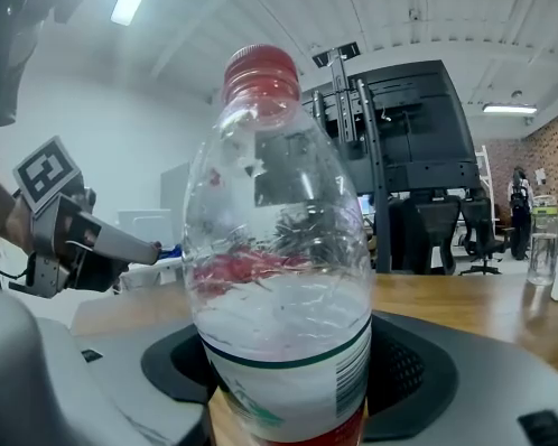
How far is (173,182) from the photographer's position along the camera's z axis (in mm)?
1544

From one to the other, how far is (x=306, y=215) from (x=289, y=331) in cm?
4.6

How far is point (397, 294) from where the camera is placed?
0.908 feet

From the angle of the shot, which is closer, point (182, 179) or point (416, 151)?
point (416, 151)

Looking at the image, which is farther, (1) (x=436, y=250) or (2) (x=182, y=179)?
(2) (x=182, y=179)

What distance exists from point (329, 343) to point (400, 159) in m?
0.809

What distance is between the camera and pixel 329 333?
0.060m

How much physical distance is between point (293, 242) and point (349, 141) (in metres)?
0.758

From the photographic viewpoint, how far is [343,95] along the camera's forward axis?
65.7cm

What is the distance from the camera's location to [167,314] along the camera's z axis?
0.293 meters

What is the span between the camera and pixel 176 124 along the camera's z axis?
6.039ft

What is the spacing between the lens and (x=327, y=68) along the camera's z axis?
181.0 centimetres

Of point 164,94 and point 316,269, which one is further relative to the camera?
point 164,94

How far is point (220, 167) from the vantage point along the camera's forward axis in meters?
0.071

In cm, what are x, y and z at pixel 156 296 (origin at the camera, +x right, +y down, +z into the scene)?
(-32.9, 19.2, 38.2)

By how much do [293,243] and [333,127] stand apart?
2.763 feet

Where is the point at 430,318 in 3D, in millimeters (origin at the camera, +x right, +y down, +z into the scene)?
(226, 145, 178)
